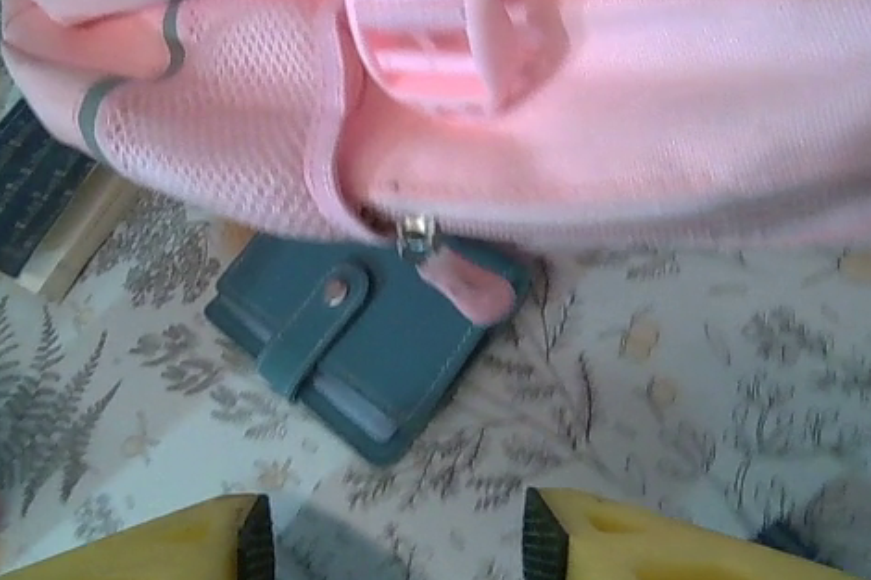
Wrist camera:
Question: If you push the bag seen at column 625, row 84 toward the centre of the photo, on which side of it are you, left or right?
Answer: right

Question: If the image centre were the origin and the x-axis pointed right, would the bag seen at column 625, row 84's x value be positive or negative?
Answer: positive

